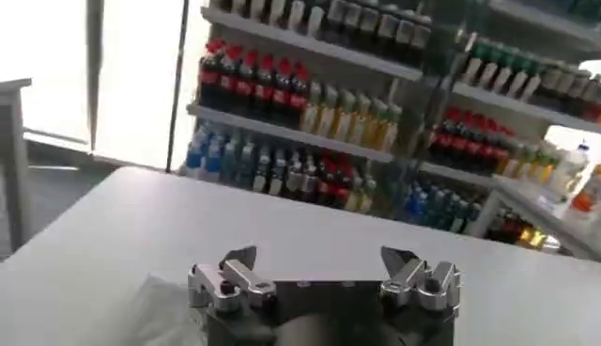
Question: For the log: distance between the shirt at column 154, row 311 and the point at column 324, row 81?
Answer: About 1.42 m apart.

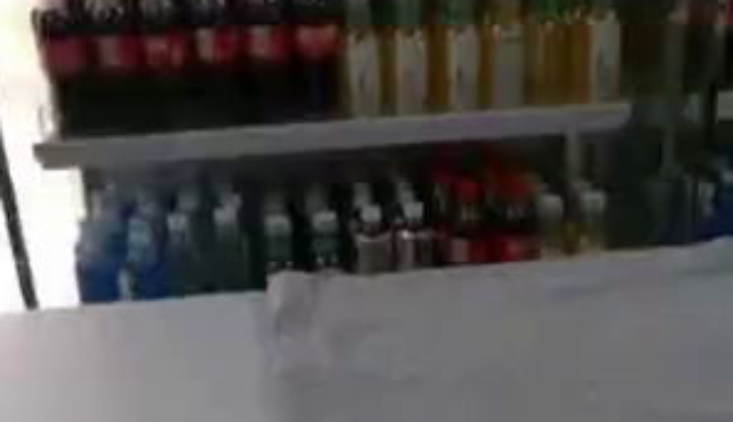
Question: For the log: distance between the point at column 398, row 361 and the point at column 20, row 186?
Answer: About 1.65 m apart.

